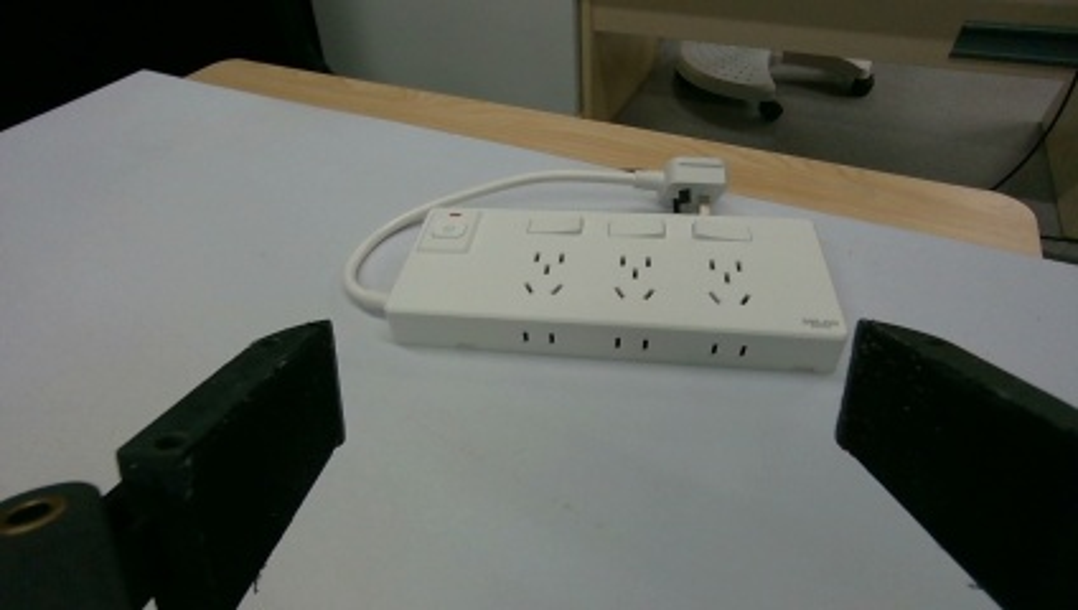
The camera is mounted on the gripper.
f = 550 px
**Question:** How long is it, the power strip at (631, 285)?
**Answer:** 21.0 cm

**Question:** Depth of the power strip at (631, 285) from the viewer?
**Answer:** 26.7 cm

